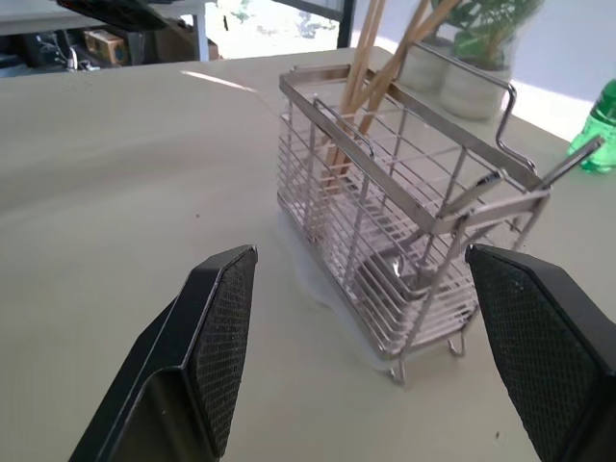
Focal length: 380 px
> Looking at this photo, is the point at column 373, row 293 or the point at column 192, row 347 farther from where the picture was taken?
The point at column 373, row 293.
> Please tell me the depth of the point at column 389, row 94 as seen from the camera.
12 inches.
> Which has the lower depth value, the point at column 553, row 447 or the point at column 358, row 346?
The point at column 553, row 447.
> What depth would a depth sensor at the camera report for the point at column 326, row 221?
13 inches.
